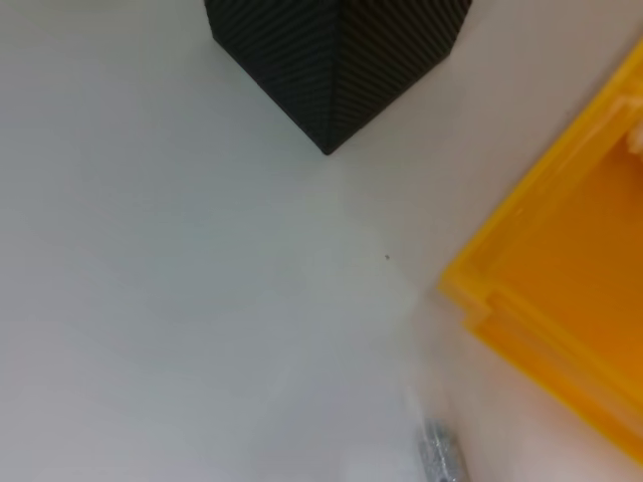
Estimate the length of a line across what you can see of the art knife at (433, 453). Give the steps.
Actual span: about 1.5 cm
Endpoints: (419, 458), (459, 446)
Span in pixels = sqrt((459 - 419)^2 + (458 - 446)^2) = 42 px
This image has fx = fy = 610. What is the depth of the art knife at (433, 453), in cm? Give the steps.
Depth = focal length * actual span / span in pixels = 610 * 1.5 / 42 = 21.8 cm
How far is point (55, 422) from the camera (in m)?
0.21
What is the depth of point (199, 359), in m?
0.22
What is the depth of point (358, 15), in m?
0.16
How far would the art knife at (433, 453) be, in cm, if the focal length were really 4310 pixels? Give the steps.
Depth = focal length * actual span / span in pixels = 4310 * 1.5 / 42 = 153.9 cm
